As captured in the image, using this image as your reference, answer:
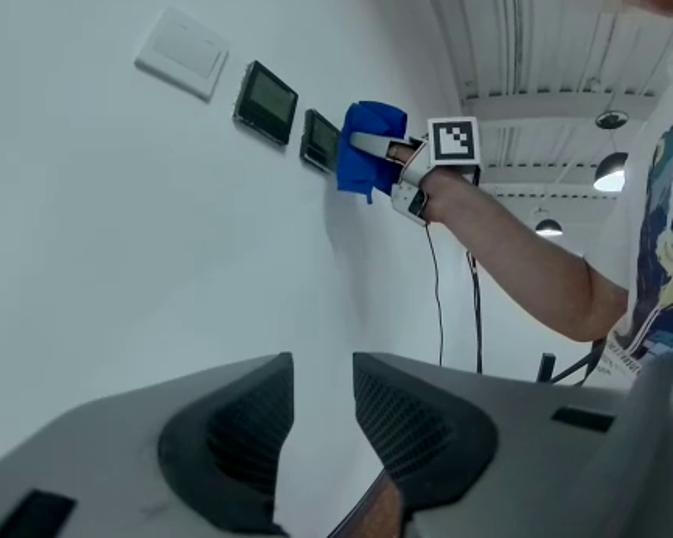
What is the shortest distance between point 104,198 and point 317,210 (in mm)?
284

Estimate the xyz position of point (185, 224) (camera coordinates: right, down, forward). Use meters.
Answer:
(-0.151, -0.042, 0.205)

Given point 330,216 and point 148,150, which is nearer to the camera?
point 148,150

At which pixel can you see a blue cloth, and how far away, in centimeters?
(356,170), 33.9 centimeters

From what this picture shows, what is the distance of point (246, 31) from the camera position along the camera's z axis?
0.205 m

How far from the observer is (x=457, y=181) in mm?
292

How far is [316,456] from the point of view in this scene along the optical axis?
435mm

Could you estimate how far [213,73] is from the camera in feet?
0.609

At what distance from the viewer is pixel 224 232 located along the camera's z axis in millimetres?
243

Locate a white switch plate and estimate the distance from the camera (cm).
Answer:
(182, 52), 15.1 cm

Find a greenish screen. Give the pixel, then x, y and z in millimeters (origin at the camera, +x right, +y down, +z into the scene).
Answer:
[269,101], at (-85, -214, 249)

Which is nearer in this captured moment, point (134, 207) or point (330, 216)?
point (134, 207)

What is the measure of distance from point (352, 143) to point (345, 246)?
0.186 metres

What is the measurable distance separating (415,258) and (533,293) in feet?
1.757

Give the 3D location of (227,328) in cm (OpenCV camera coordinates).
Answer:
(-12.7, 7.3, 25.9)

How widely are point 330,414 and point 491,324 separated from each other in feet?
5.119

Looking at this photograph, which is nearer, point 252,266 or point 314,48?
point 252,266

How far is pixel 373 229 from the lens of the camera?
20.73 inches

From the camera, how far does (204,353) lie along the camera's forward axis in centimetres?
23.6

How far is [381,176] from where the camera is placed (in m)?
0.352
